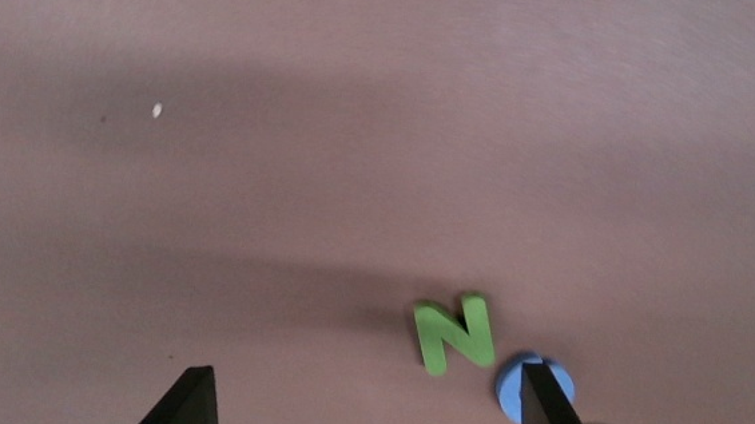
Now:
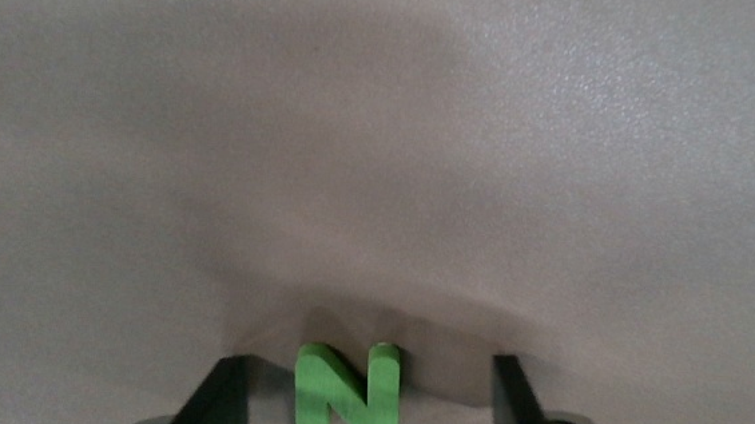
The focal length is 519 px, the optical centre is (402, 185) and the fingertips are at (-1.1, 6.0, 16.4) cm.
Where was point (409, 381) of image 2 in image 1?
[495, 314]
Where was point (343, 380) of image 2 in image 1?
[450, 321]
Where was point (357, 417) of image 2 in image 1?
[464, 345]
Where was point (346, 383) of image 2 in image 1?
[452, 322]
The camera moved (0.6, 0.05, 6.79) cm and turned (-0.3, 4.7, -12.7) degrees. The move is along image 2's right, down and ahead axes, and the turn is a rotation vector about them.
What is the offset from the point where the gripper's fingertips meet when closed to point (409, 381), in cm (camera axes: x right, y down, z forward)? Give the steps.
Match in image 1: (495, 314)
Lens distortion: small
Corrected for the turn = (495, 314) rotated by (0.3, -4.7, 12.7) degrees = (422, 322)
Disparity in y = 322 − 381 = -59 px
Pixels from centre = 322 − 185 = 137 px
Depth = (focal length × move down − pixels from centre × move ahead) / disparity = (519 × 0.05 − 137 × 6.79) / (-59) = (25.95 − 930.23) / (-59) = -904.28 / (-59) = 15.3 cm
Right of the camera = (x − centre x) × depth / focal length = (409 − 402) × 15.3 / 519 = 0.2 cm
Down from the camera = (y − centre y) × depth / focal length = (381 − 185) × 15.3 / 519 = 5.8 cm
Offset = (right, down, depth) − fingertips = (0.2, 5.8, 15.3) − (-1.1, 6.0, 16.4) = (1.3, -0.2, -1.1) cm
Between the fingers? yes
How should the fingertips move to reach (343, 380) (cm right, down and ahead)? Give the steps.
Match in image 1: (450, 321)
Lens distortion: small
Corrected for the turn = (450, 321) rotated by (0.3, -4.7, 12.7) degrees = (377, 320)
Disparity in y = 320 − 380 = -60 px
Pixels from centre = 320 − 185 = 135 px
Depth = (focal length × move down − pixels from centre × move ahead) / disparity = (519 × 0.05 − 135 × 6.79) / (-60) = (25.95 − 916.65) / (-60) = -890.7 / (-60) = 14.8 cm
Right of the camera = (x − centre x) × depth / focal length = (343 − 402) × 14.8 / 519 = -1.7 cm
Down from the camera = (y − centre y) × depth / focal length = (380 − 185) × 14.8 / 519 = 5.6 cm
Offset = (right, down, depth) − fingertips = (-1.7, 5.6, 14.8) − (-1.1, 6.0, 16.4) = (-0.6, -0.4, -1.6) cm
Between the fingers? yes
